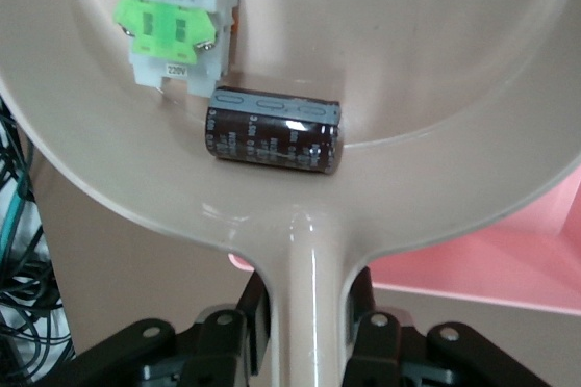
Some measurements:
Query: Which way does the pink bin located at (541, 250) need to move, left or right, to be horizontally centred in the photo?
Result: Left.
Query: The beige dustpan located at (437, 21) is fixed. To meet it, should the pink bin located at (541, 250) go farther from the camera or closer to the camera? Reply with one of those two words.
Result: Closer.
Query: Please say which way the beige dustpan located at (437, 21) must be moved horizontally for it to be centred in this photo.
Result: Left.
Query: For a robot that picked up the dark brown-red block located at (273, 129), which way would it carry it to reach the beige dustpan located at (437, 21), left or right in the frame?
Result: Right.
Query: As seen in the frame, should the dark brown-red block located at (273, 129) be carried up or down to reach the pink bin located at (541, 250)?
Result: Down.
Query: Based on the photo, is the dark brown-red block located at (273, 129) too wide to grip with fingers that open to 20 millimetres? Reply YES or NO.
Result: YES.
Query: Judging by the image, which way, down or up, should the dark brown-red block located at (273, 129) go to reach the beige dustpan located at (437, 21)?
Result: Up.
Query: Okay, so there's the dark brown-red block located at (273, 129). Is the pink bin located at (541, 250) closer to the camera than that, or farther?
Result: Farther.
